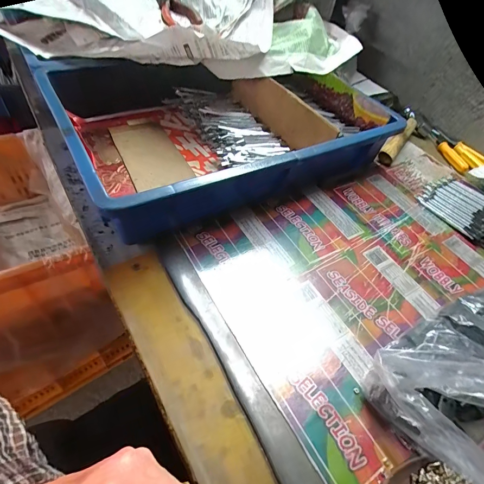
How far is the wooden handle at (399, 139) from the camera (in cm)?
53.8
